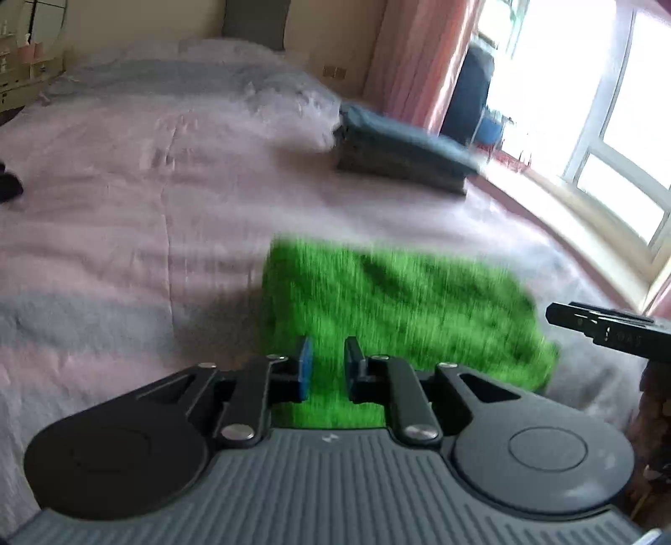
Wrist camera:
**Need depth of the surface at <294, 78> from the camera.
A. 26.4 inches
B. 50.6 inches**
B

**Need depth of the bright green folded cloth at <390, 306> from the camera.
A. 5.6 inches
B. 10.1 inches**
B

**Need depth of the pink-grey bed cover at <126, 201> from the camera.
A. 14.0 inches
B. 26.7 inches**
A

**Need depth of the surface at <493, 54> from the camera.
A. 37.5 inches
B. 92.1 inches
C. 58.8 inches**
C

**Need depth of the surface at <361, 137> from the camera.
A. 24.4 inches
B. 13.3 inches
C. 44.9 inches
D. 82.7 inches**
A

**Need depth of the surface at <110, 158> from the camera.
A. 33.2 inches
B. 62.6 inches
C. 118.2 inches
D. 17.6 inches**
D

